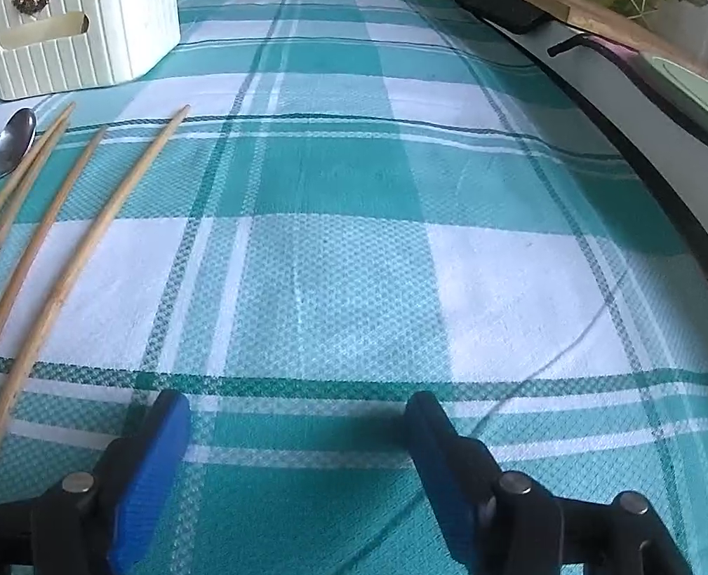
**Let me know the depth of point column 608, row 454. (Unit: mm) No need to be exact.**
119 millimetres

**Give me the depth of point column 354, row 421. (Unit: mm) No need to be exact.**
123 millimetres

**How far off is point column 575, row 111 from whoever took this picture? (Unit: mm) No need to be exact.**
311 millimetres

